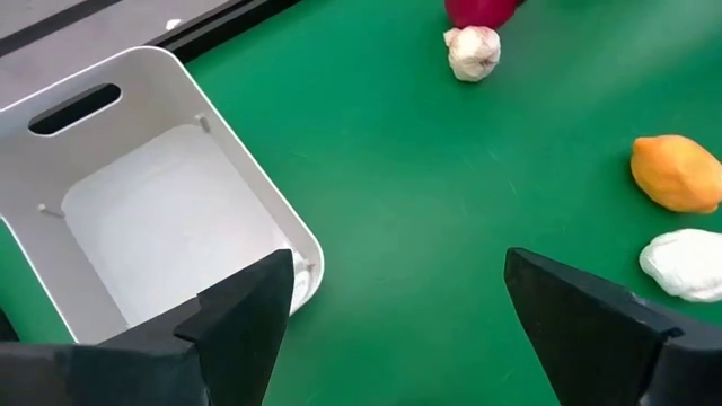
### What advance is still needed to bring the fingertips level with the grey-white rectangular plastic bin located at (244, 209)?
In the gripper's forward direction, the gap from the tips to the grey-white rectangular plastic bin located at (244, 209) measures 6.8 inches.

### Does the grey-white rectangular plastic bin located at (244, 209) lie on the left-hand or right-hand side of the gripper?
To center on the grey-white rectangular plastic bin located at (244, 209), the arm must translate left.

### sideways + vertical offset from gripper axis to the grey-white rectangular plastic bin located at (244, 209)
In gripper coordinates, pointing the fingers straight at the grey-white rectangular plastic bin located at (244, 209) calls for a shift of 4.1 inches left and 1.7 inches down.

